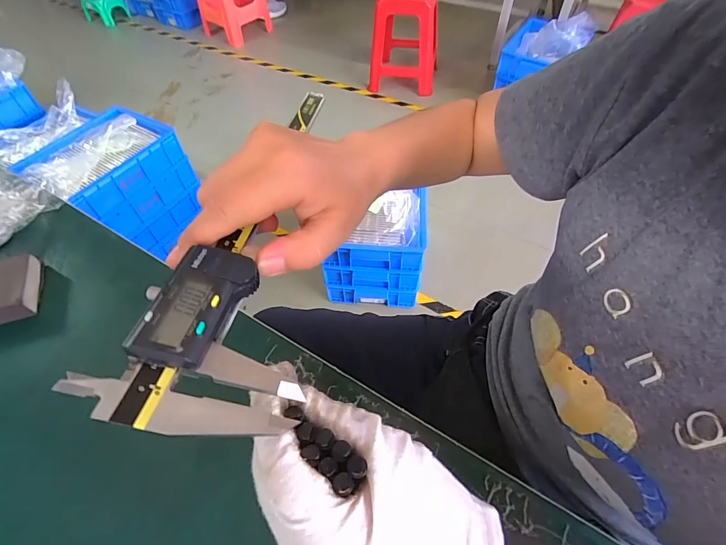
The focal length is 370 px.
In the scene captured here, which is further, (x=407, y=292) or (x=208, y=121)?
(x=208, y=121)

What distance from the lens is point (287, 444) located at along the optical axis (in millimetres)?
146

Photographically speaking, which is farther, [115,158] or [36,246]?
[115,158]

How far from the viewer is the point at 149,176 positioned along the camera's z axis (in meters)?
1.113

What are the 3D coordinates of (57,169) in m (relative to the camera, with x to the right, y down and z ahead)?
(-0.843, -0.285, 1.025)

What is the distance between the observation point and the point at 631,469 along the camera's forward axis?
0.211 meters

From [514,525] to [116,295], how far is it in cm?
42.8

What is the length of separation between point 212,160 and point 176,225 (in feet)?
2.211

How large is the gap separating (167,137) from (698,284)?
127.6 cm

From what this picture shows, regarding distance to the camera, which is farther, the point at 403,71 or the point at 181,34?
the point at 181,34

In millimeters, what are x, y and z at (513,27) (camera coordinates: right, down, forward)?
(779, -1268, 1919)

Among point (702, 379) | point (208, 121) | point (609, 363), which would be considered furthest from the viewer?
point (208, 121)

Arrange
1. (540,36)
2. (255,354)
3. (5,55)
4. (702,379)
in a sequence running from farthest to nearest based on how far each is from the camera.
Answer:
(540,36) → (5,55) → (255,354) → (702,379)

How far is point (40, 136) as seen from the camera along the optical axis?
1.204 meters

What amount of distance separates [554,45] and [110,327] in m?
1.734

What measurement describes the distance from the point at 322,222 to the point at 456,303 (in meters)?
1.031

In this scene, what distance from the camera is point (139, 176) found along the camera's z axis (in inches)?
42.70

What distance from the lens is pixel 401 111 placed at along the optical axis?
77.17 inches

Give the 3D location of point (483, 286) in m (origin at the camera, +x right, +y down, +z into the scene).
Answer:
(0.370, 0.042, 1.140)

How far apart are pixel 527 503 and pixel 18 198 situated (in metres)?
0.640

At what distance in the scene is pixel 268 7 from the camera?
226.7cm

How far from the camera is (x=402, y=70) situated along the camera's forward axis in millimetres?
1827

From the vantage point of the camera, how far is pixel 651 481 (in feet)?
0.660
